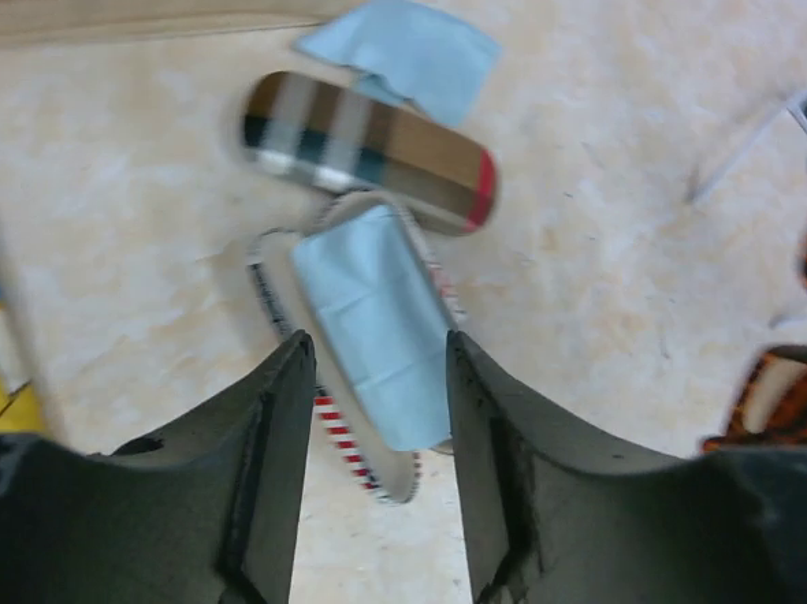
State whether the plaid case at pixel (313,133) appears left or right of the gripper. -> Left.
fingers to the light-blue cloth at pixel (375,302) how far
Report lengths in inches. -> 6.3 inches.
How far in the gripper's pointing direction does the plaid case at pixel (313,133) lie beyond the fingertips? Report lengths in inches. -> 6.6 inches.
